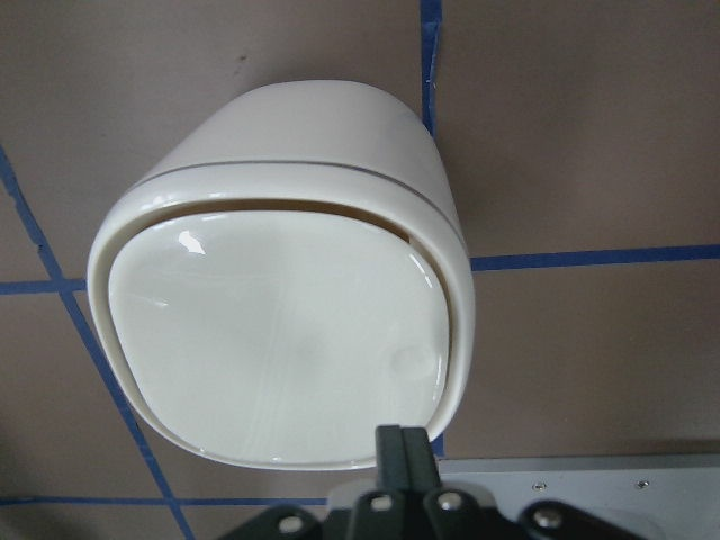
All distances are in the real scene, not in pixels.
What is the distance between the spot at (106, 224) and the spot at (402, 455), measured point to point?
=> about 11.3 cm
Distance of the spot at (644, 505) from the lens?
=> about 42.3 cm
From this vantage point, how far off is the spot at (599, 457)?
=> about 40.7 cm
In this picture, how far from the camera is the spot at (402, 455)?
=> about 13.7 cm
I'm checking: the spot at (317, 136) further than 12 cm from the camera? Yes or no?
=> yes
